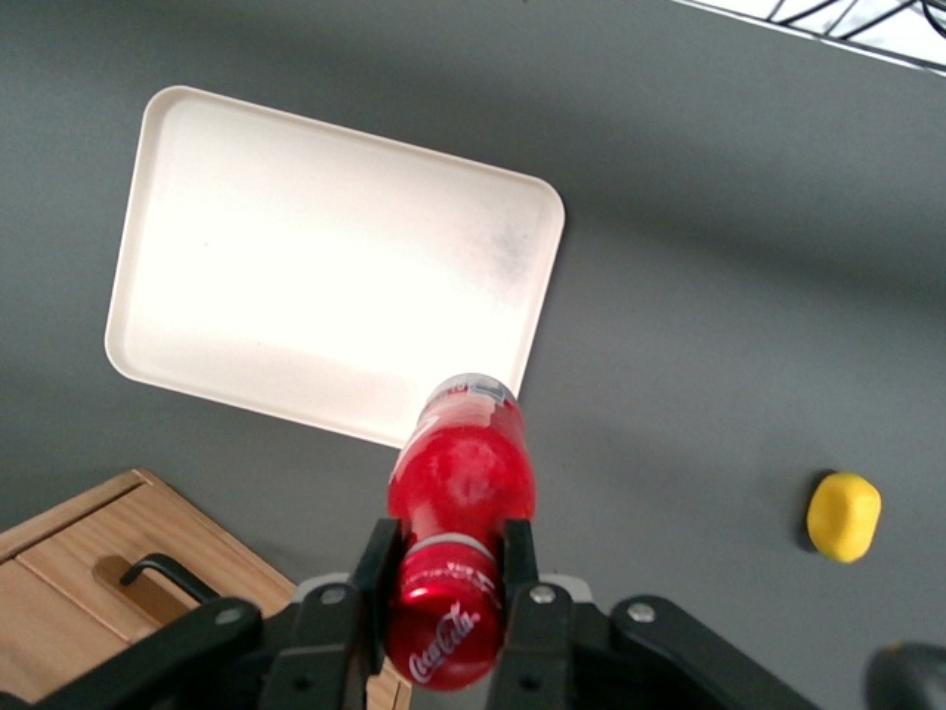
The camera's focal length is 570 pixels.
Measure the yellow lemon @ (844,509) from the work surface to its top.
1.9 in.
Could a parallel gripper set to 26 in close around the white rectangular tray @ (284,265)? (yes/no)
Yes.
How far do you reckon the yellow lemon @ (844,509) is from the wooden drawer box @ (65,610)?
24.3 in.
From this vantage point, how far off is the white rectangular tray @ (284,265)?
20.5 in.
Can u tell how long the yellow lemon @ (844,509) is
3.2 in.
